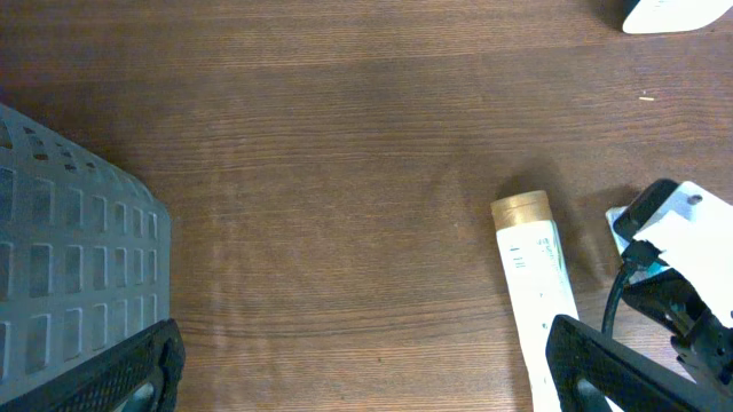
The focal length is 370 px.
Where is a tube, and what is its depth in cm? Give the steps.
Location: (528, 239)
Edge pixels: (513, 308), (572, 295)
Span in pixels = sqrt((572 - 513)**2 + (308 - 295)**2) = 60 px
Real span ~ 4.8 cm
Distance = focal length * real span / span in pixels = 370 * 4.8 / 60 = 29.6 cm
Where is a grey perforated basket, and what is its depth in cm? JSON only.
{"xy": [85, 221], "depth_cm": 22.1}
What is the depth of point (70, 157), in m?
0.22
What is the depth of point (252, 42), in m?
0.39
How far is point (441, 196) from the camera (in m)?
0.36
